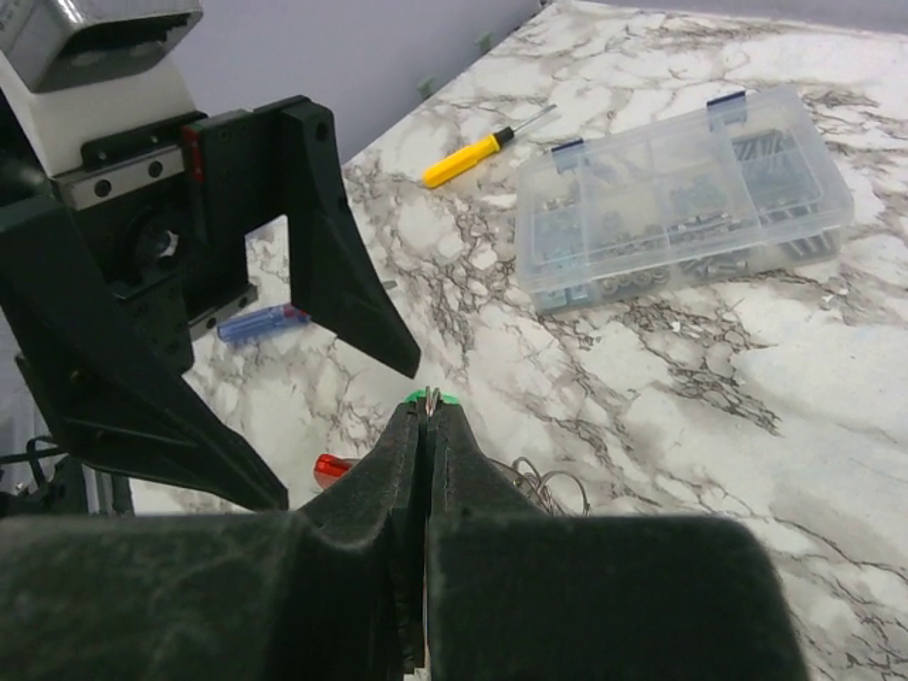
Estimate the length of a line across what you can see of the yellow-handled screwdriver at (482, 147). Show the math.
Physical span ≈ 15.3 cm
Opposite edges: (425, 181), (555, 106)
Span in pixels = √((555 − 425)² + (181 − 106)²) = 150 px
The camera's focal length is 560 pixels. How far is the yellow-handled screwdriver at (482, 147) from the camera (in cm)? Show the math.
Distance = focal length × physical span / span in pixels = 560 × 15.3 / 150 = 57.1 cm
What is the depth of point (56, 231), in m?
0.150
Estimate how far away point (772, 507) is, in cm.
27.7
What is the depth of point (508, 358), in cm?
39.8
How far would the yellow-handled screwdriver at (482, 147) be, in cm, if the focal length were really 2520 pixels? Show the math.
Distance = focal length × physical span / span in pixels = 2520 × 15.3 / 150 = 257.0 cm
